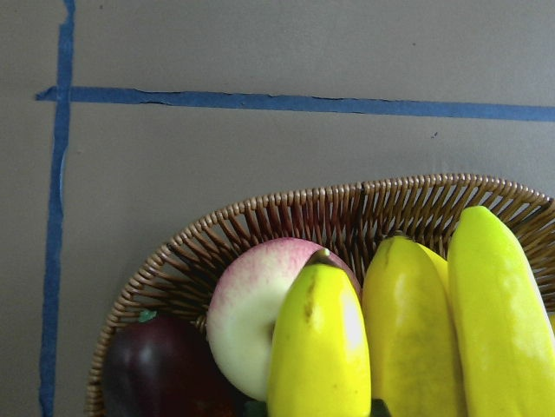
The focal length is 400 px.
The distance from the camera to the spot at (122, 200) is 0.256 meters.
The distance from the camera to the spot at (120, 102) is 0.258 meters.
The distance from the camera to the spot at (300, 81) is 0.264 meters.
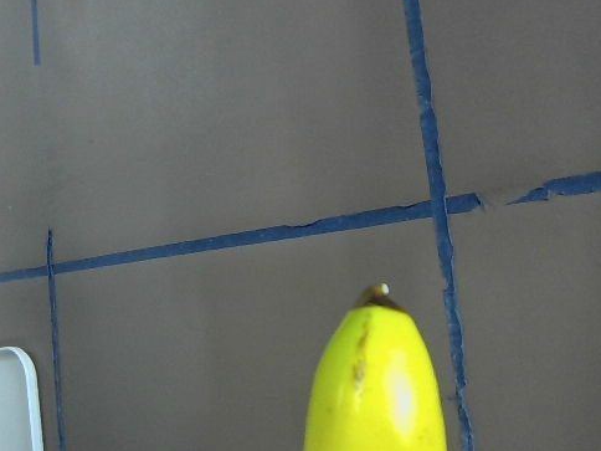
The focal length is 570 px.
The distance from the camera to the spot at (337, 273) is 0.377 meters.
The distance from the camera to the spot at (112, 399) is 0.510 meters.
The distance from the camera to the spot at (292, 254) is 0.399 meters.
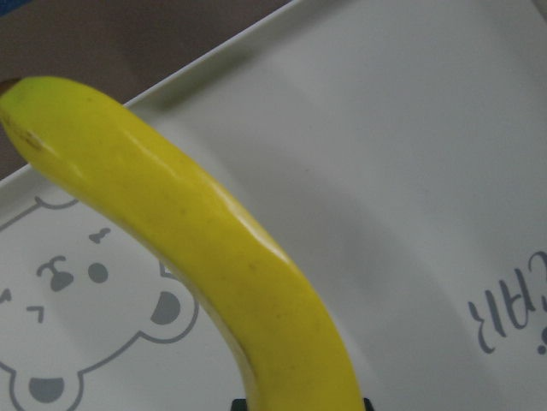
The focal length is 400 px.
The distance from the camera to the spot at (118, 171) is 0.118 meters.
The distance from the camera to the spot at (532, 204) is 0.217 meters.
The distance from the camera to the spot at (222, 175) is 0.205 meters.
